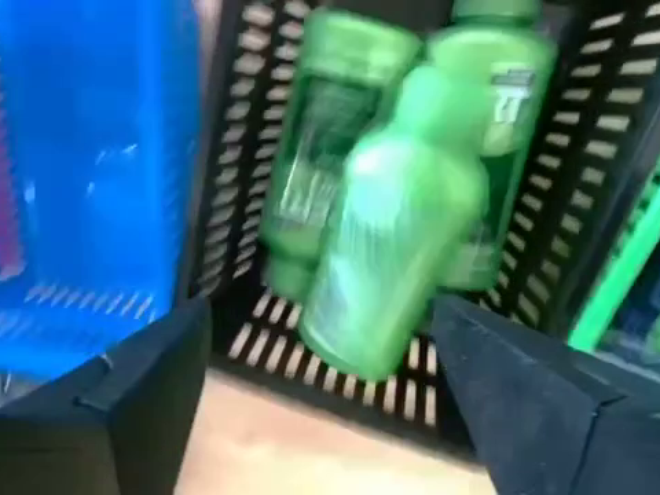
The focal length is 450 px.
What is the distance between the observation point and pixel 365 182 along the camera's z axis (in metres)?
0.126

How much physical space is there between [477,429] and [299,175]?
8.9cm

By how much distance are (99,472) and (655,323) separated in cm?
17.2

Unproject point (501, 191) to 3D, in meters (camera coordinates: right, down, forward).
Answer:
(0.051, -0.017, 0.139)

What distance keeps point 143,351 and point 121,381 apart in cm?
1.0

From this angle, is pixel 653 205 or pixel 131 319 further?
pixel 131 319

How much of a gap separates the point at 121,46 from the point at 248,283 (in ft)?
0.374

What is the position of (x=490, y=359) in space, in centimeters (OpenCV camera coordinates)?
(3.0, 2.1, 8.6)

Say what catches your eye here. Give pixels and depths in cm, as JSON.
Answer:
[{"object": "bright green bottle", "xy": [381, 261], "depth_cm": 13.2}]

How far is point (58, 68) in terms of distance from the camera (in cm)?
18.7

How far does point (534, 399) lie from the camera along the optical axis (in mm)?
74

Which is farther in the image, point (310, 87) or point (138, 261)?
point (138, 261)

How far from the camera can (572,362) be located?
0.074 meters

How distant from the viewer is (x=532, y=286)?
13.2cm

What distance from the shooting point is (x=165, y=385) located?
74mm

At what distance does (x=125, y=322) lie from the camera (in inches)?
7.68

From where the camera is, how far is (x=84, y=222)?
20.7cm
